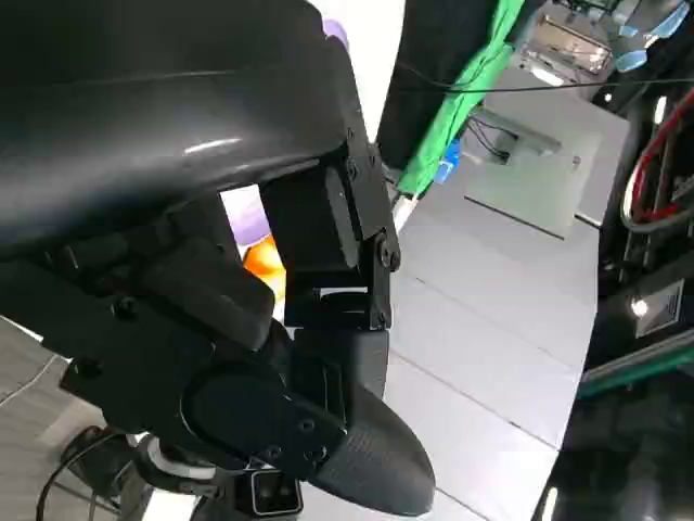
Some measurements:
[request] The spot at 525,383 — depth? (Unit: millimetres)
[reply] I'd estimate 1924 millimetres.
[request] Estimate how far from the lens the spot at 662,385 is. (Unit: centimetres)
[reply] I'd say 344.7 centimetres.
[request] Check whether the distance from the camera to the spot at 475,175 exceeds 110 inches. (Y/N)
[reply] N
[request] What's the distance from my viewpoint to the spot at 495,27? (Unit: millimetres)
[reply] Approximately 723 millimetres.
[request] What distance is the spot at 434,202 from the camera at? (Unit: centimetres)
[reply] Maybe 232.2 centimetres.
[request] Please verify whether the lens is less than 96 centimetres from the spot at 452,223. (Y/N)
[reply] N
